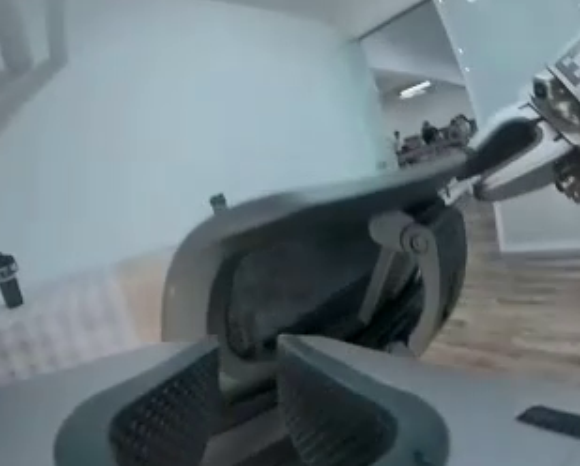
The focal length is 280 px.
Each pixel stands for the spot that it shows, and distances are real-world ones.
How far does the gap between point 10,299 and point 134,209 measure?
80.8 centimetres

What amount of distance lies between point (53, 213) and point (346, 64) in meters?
2.921

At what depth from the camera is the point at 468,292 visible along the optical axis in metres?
2.001

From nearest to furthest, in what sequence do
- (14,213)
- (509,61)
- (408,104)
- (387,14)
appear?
(14,213), (509,61), (387,14), (408,104)

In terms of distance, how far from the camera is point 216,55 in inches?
70.10

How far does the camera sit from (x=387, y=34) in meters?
2.893

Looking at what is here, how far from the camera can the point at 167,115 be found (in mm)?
1582

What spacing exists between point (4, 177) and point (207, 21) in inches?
69.37

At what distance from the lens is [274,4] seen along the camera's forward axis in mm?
2213

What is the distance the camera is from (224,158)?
5.966ft

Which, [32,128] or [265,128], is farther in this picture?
[265,128]

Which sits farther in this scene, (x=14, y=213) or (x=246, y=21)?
(x=246, y=21)

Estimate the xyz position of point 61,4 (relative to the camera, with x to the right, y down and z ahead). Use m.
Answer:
(-0.934, -0.923, 0.712)

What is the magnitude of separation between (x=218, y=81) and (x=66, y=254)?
150.4 cm

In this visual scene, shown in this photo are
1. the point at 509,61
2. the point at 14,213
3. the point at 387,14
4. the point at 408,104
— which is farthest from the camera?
the point at 408,104

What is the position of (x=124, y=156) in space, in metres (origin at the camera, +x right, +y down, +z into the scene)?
(-0.957, -0.427, 1.434)

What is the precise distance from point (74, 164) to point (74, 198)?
0.191 m

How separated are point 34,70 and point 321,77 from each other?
2307mm

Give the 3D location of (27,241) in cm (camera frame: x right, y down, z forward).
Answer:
(-135.6, 9.0, 112.7)

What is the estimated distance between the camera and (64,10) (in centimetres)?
75.9

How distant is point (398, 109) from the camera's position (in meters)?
3.273

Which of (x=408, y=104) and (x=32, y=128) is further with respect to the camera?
(x=408, y=104)

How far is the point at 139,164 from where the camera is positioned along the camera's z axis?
58.57 inches
